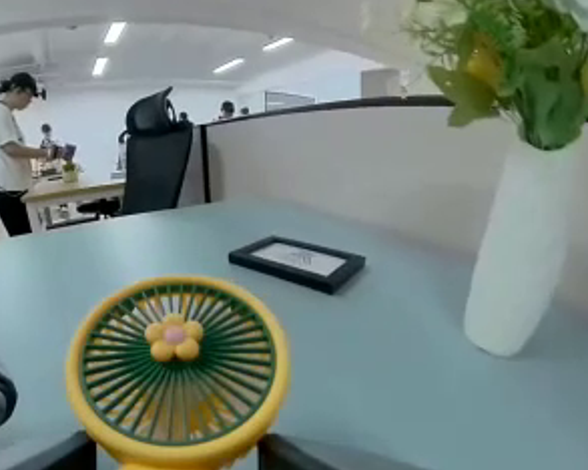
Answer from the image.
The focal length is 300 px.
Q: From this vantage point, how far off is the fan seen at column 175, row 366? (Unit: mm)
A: 84 millimetres
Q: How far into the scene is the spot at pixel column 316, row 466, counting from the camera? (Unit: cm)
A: 6 centimetres
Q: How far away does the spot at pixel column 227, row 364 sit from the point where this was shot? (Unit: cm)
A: 9 centimetres
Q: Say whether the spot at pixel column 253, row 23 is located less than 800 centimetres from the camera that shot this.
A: yes
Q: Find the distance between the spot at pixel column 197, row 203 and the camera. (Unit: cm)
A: 125 centimetres
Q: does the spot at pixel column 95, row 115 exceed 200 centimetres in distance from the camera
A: yes
